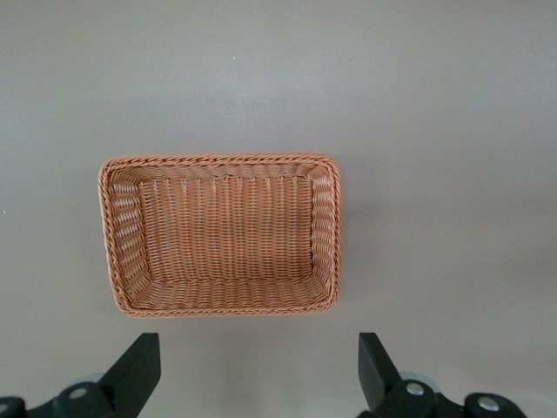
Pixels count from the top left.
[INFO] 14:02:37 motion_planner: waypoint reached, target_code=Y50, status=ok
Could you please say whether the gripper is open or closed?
The gripper is open, with its two fingers spread wide apart.
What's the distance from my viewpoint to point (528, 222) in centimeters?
57.6 cm from the camera.
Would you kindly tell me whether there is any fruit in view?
No, there isn't.
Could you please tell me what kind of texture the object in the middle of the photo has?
A woven wicker texture
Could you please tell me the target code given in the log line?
Y50
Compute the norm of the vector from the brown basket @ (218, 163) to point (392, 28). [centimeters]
roughly 33.1 cm
